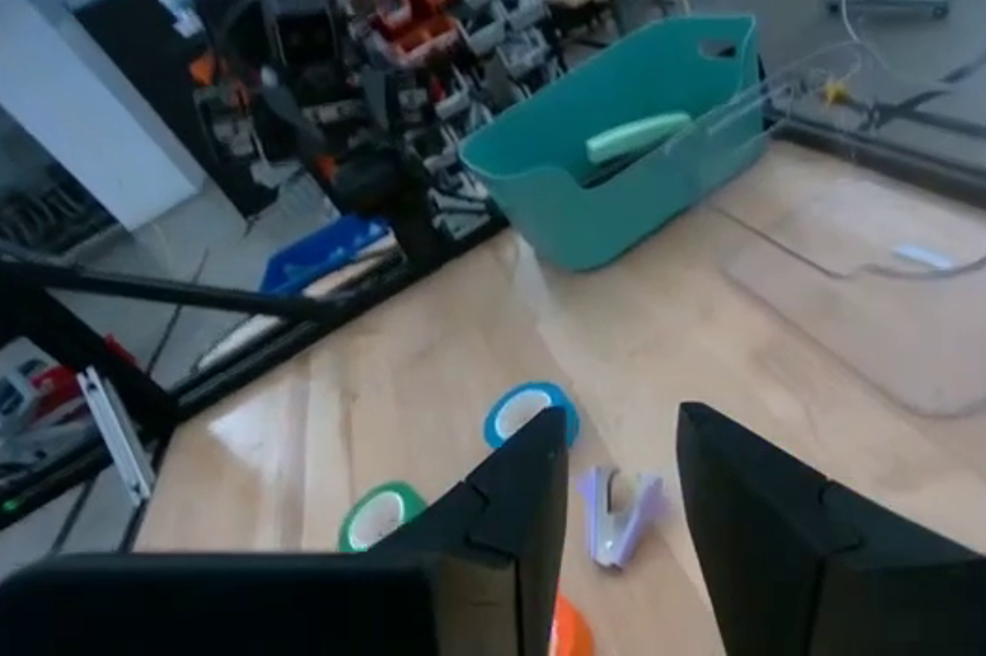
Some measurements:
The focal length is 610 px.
How far does the hand have to reach forward to get level with the purple staple remover at [612, 526]? No need to be exact. Don't use digits.
One hundred seventy-six millimetres.
In the wrist image, what vertical offset does the purple staple remover at [612, 526] have from the end effector's pointing axis? No need to be exact. Don't use digits.
Down by one hundred sixty-four millimetres.
